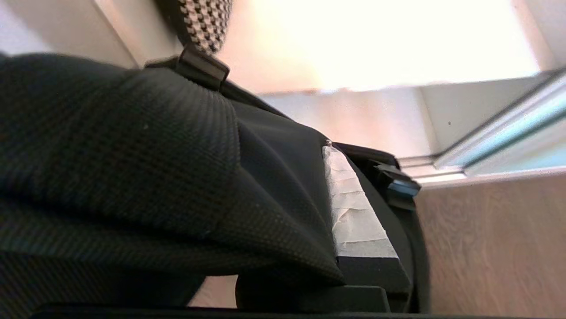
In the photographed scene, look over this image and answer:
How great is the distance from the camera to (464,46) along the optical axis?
23.09 inches

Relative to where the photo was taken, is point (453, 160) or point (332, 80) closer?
point (332, 80)

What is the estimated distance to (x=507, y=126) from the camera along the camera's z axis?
69.2 centimetres

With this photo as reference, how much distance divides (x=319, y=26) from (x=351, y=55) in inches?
3.77

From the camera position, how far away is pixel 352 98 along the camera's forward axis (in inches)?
42.39

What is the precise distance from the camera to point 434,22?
0.609 meters

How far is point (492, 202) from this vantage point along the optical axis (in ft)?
3.356

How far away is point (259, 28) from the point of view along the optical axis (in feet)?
1.931

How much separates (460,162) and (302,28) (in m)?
0.701

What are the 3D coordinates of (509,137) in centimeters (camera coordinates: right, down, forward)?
(60.1, -6.7, 75.7)

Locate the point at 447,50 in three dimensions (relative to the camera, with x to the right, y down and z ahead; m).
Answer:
(0.335, -0.229, 0.582)

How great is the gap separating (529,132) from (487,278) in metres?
0.505

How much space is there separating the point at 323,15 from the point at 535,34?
448mm

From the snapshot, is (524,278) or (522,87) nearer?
(522,87)

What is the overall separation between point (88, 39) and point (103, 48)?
0.080 ft

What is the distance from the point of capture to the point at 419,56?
22.63 inches

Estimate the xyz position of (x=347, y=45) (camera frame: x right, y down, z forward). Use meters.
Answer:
(0.129, -0.238, 0.579)

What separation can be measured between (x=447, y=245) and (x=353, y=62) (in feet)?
2.470

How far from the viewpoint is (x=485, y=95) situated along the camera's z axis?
2.500 ft

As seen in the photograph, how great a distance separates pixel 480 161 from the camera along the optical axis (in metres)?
0.904

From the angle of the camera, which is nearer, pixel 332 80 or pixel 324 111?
pixel 332 80
